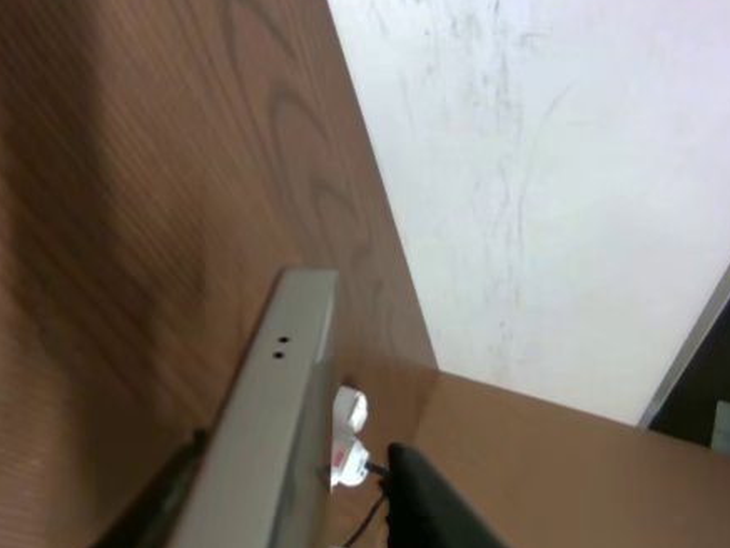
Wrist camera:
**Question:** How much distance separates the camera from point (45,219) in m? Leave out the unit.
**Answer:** 0.263

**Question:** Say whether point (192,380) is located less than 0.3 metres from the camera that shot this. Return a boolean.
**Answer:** False

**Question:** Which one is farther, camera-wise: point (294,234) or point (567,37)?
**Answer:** point (294,234)

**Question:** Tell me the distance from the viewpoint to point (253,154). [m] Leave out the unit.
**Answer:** 0.409

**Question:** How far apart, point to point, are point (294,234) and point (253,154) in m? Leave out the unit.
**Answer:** 0.103

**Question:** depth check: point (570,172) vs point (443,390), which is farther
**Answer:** point (443,390)

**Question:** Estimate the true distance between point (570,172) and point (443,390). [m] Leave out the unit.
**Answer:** 0.633

